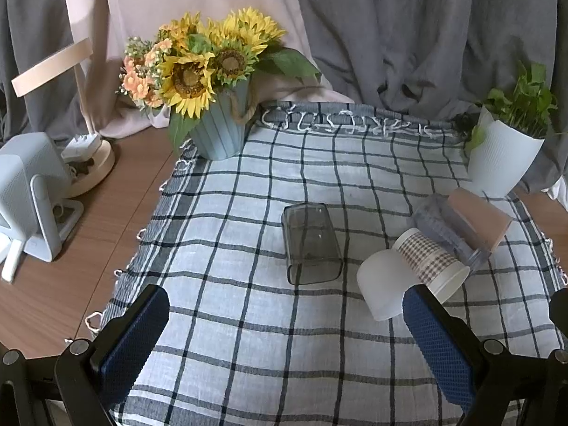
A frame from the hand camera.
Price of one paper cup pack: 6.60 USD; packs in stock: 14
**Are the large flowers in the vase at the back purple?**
No, the large flowers in the vase are yellow.

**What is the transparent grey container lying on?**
The checked cloth.

**farther from camera: the white cup located at [383, 283] or the wooden table located at [56, 290]?**
wooden table

**Quick check: how far is the white potted plant located at [504, 154] from the smoky grey square cup located at [311, 243], in mm? Leave out the unit.**
373

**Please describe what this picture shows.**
The picture shows several cups and containers lying on a checked cloth, with a vase of flowers, a leafy potted plant and a lamp around it, and gripper fingers at the lower edge.

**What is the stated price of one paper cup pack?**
The stated price of one paper cup pack is 6.60 USD.

